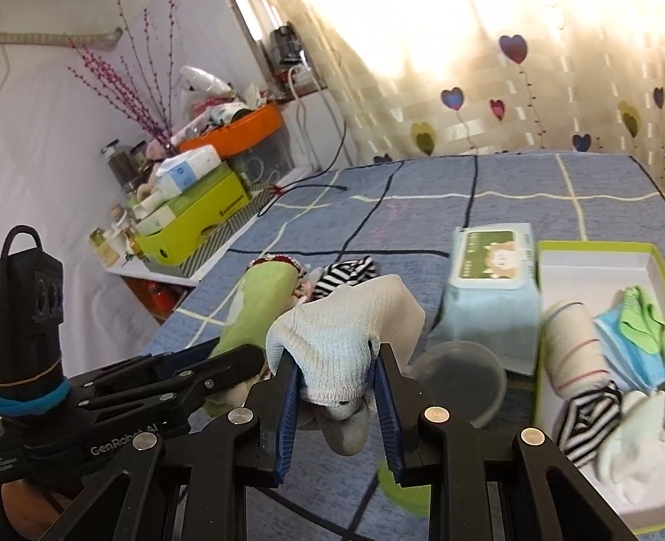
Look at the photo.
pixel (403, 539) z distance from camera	16 centimeters.
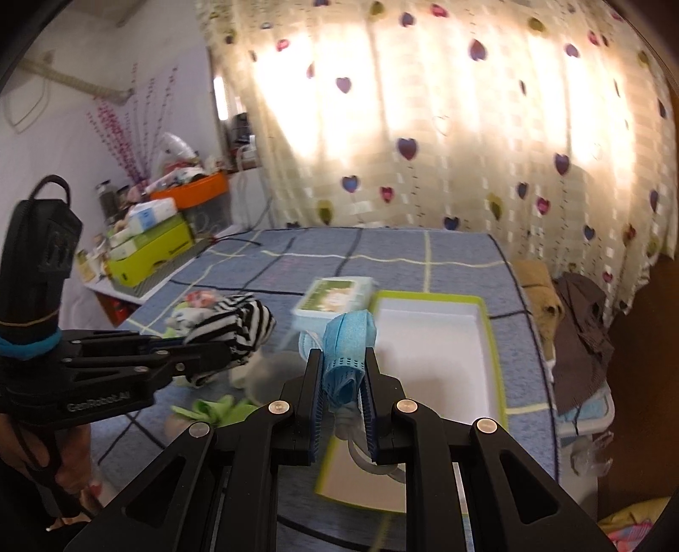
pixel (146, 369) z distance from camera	10 centimeters.
